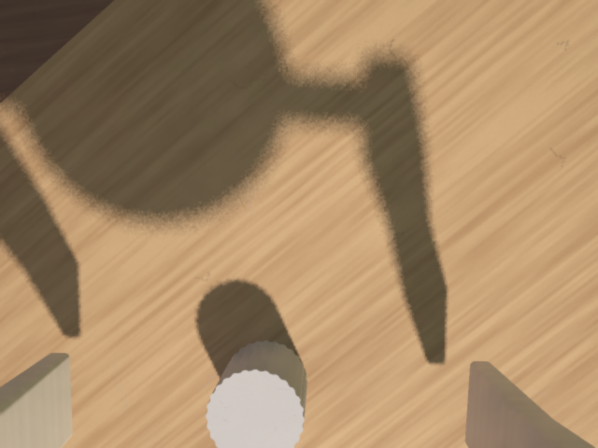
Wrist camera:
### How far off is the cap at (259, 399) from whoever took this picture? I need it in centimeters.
12.6 cm

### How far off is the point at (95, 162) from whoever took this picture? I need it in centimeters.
15.0 cm

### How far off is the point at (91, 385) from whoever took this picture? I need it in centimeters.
15.4 cm

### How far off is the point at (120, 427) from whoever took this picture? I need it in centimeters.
15.5 cm

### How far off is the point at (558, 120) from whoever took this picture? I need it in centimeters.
14.2 cm

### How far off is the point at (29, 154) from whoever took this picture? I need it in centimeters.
15.0 cm

